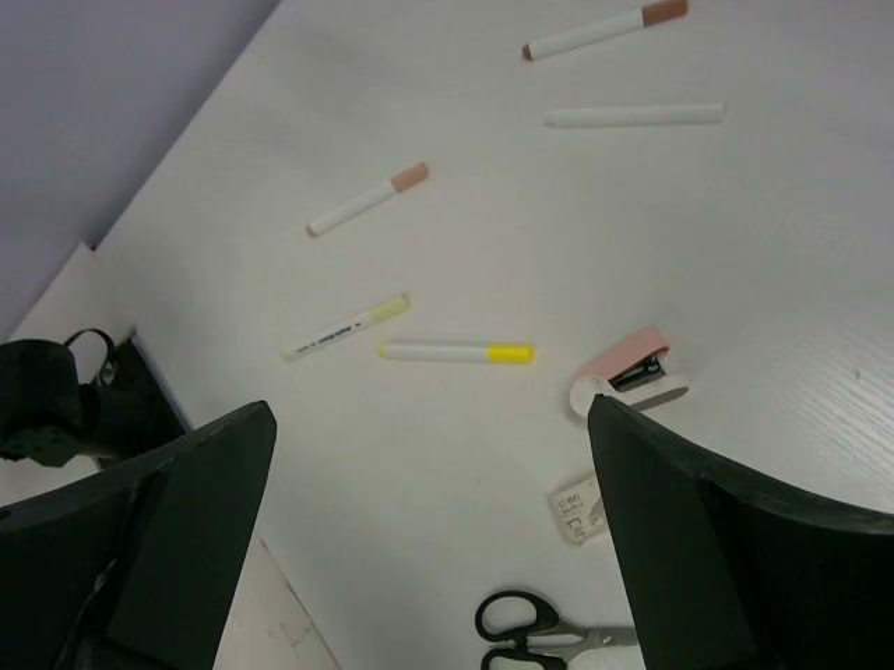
Along the line the hand is pointing, how far ahead of the fingertips does the pink-capped pen at x=366, y=200 lie? Give it in millimetres. No need to be exact.
About 318 millimeters.
Locate a yellow-tipped pen with one point.
x=454, y=353
Point to a pale pen.
x=347, y=328
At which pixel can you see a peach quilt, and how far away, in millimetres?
No peach quilt visible.
